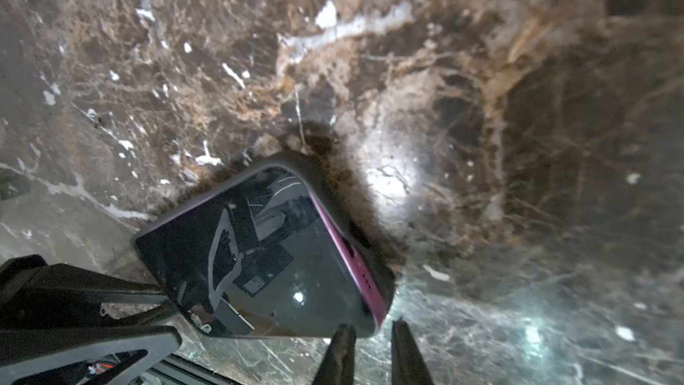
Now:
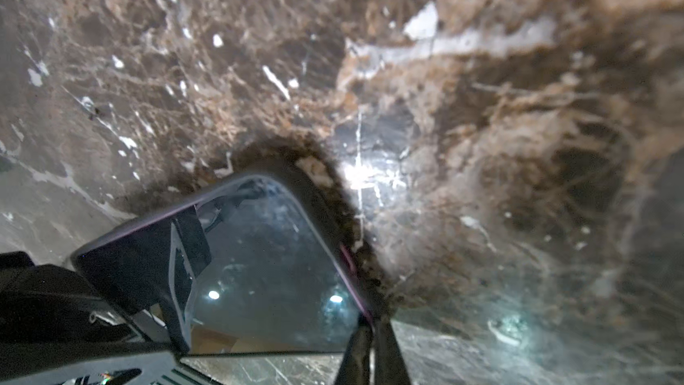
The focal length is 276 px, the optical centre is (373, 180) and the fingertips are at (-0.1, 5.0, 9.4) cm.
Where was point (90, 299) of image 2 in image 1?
[99, 292]
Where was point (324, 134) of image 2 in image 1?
[273, 113]
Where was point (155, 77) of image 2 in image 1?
[144, 84]
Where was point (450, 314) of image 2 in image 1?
[393, 259]
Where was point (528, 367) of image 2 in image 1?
[461, 299]
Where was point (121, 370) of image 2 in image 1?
[129, 351]
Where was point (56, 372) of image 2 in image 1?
[72, 353]
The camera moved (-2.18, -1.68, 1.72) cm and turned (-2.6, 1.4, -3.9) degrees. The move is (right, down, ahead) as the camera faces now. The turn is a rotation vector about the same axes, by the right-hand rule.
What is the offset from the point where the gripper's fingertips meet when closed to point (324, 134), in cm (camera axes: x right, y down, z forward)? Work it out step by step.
In image 1: (273, 113)
Lens distortion: small
Corrected for the turn = (273, 113) rotated by (2.6, -1.4, 3.9) degrees = (269, 92)
Shift in x = 269 - 324 = -55 px
Pixels from centre = 269 - 373 = -104 px
Depth = (focal length * move right - pixels from centre * move ahead) / shift = (276 * (-2.18) - (-104) * 1.72) / (-55) = (-601.68 - (-178.88)) / (-55) = -422.8 / (-55) = 7.7 cm
Right of the camera = (x - centre x) * depth / focal length = (324 - 373) * 7.7 / 276 = -1.4 cm
Down from the camera = (y - centre y) * depth / focal length = (134 - 180) * 7.7 / 276 = -1.3 cm
From the fingertips = (right, down, depth) - fingertips = (-1.4, -1.3, 7.7) - (-0.1, 5.0, 9.4) = (-1.3, -6.3, -1.7) cm
If I closed now, would that point be between the fingertips? no
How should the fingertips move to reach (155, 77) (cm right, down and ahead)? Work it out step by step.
In image 1: (144, 84)
Lens distortion: small
Corrected for the turn = (144, 84) rotated by (2.6, -1.4, 3.9) degrees = (136, 51)
Shift in y = 51 - 77 = -26 px
Pixels from centre = 51 - 180 = -129 px
Depth = (focal length * move down - pixels from centre * move ahead) / shift = (276 * (-1.68) - (-129) * 1.72) / (-26) = (-463.68 - (-221.88)) / (-26) = -241.8 / (-26) = 9.3 cm
Right of the camera ~ -7.4 cm
Down from the camera ~ -3.3 cm
From the fingertips = (right, down, depth) - fingertips = (-7.4, -3.3, 9.3) - (-0.1, 5.0, 9.4) = (-7.3, -8.3, -0.1) cm
If I closed now, would that point be between the fingertips? no
